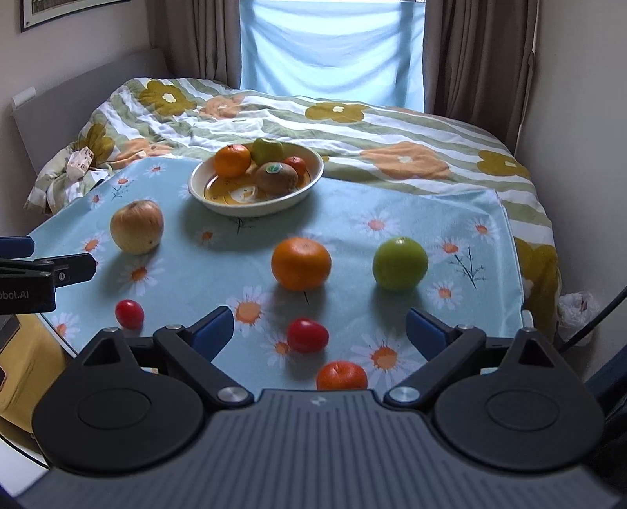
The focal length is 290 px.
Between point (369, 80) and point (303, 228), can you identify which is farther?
point (369, 80)

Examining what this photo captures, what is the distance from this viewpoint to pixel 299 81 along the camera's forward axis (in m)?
1.574

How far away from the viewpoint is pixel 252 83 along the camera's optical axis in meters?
1.664

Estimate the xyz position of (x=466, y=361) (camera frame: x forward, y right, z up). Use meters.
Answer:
(0.069, 0.042, -0.034)

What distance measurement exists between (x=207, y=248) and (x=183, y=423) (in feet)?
1.032

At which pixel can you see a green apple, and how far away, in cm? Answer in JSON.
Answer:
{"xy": [267, 150], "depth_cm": 43.7}

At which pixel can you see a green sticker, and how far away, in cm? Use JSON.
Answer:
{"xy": [274, 169], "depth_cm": 38.9}

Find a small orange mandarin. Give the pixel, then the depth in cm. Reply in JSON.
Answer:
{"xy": [342, 376], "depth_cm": 19.4}

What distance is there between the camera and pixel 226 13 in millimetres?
1258

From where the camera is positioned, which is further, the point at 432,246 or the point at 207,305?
the point at 432,246

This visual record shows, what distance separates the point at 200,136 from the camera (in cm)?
107.9

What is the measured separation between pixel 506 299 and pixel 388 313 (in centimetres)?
13.7

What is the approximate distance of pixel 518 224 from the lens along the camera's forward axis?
1.963 ft

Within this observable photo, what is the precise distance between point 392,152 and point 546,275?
61.1 centimetres

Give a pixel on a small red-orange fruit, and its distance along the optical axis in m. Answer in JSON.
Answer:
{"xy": [296, 163], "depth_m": 0.422}

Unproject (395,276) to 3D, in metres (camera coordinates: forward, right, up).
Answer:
(0.266, 0.074, -0.034)

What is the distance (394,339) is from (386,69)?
1.598 meters

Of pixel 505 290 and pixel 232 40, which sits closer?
pixel 505 290

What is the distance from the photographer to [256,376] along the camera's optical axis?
0.223m

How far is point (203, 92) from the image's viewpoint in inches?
55.95

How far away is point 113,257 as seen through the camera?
0.324 m
